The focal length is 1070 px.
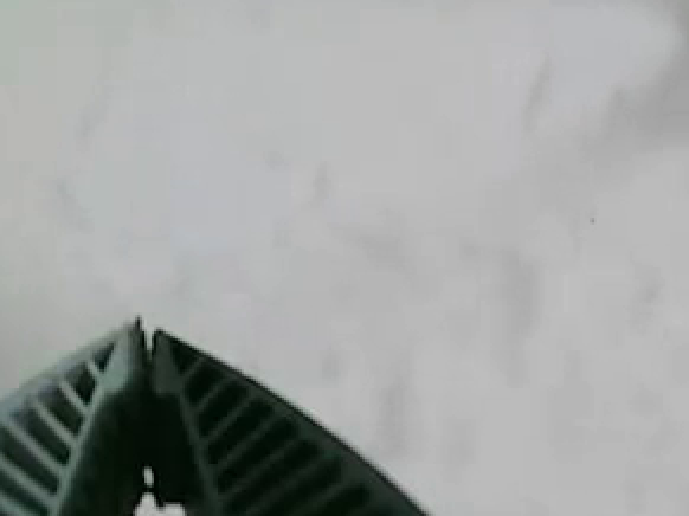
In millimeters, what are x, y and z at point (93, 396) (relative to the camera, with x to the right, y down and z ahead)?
(-27, 15, 117)

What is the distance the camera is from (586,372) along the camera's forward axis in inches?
7.68

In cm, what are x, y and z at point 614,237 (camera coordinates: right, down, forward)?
(4.8, -0.4, 20.5)

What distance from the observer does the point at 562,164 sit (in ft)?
0.69

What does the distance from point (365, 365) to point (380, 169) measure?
3.9 centimetres

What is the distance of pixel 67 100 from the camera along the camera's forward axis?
0.703 feet

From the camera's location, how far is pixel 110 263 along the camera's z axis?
0.20 metres

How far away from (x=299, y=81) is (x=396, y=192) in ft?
0.10

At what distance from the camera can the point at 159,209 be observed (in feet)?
0.67

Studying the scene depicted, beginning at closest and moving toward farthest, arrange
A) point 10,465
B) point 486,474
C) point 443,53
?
point 10,465 < point 486,474 < point 443,53

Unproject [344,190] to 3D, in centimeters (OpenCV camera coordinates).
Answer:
(0.0, -1.3, 20.7)

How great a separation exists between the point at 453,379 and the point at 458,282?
0.71 inches

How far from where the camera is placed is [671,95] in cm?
21.6

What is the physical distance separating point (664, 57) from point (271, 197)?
3.20 inches

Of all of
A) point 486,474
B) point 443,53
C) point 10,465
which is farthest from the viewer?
point 443,53

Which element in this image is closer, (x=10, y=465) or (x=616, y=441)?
(x=10, y=465)

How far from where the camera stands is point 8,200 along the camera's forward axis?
20.5 cm

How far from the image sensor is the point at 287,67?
0.22m

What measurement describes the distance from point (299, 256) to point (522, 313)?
40mm

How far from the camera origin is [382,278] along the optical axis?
0.20 meters

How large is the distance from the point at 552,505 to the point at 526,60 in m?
0.09

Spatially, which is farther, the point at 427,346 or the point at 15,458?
the point at 427,346
